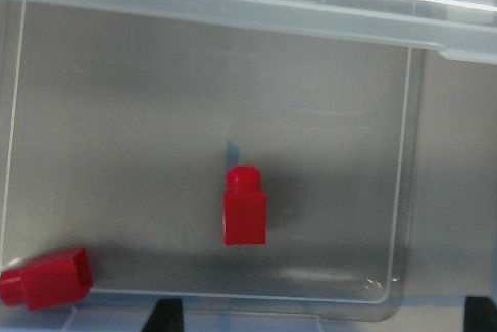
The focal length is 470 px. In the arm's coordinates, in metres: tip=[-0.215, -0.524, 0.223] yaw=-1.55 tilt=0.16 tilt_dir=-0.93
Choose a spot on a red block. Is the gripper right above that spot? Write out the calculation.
Red block: pixel (245, 205)
Where the gripper would land: (269, 203)
Gap right in the image ≈ -0.020 m
Gap up in the image ≈ 0.004 m
Image right, in the arm's axes = (cos(yaw), sin(yaw)) = (cos(-1.55), sin(-1.55)) = (0.021, -1.000)
Image up, in the arm's axes = (-sin(yaw), cos(yaw)) = (1.000, 0.021)
Move = gap right × image right + gap up × image up = -0.020 × (0.021, -1.000) + 0.004 × (1.000, 0.021) = (0.004, 0.020) m
Goal = tip + move = (-0.215, -0.524) + (0.004, 0.020) = (-0.211, -0.504) m
Length of the move = √(0.004² + 0.020²) = 0.02040 m
Lined up (within 0.02 m)? 0.02040 ≥ 0.02, so no
